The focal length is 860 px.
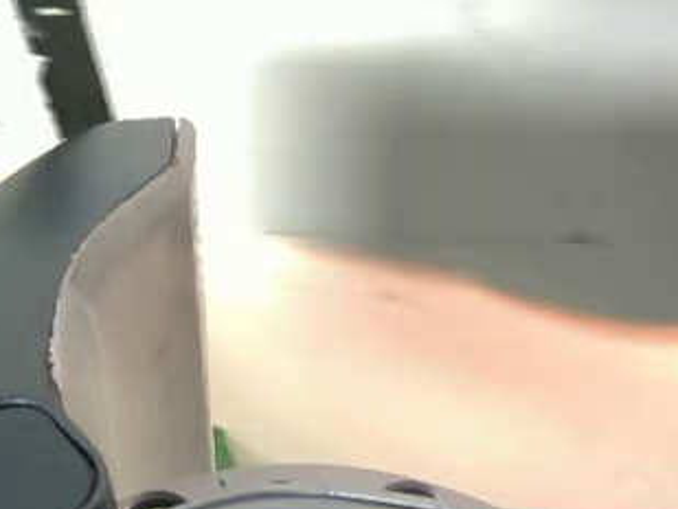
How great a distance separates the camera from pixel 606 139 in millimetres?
206

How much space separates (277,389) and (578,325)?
0.305ft

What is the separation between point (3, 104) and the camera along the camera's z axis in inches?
9.11

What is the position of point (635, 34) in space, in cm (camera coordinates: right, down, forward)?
(6.1, -4.7, 19.1)

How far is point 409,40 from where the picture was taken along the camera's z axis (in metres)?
0.200

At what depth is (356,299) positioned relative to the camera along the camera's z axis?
0.248 meters

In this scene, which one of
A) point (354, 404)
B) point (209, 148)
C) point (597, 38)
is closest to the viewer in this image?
point (597, 38)

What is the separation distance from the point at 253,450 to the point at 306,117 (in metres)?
0.131

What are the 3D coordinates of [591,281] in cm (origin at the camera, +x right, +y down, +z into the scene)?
(6.2, 0.7, 23.0)

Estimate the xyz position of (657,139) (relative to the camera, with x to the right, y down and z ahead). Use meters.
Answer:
(0.070, -0.026, 0.204)

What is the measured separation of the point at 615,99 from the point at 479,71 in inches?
1.17

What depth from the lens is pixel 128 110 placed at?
0.739 feet

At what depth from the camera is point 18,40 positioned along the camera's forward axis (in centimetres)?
21.8

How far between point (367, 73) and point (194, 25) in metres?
0.044

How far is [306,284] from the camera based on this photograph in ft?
0.814

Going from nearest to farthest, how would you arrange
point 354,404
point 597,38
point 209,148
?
point 597,38 < point 209,148 < point 354,404

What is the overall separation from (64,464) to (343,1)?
15.2 centimetres

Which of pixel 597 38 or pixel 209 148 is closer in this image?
pixel 597 38

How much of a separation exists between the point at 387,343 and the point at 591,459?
0.222ft

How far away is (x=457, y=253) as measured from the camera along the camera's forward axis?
0.232m

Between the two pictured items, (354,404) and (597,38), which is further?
(354,404)

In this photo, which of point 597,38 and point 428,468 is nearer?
point 597,38

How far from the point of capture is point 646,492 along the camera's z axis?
0.882ft
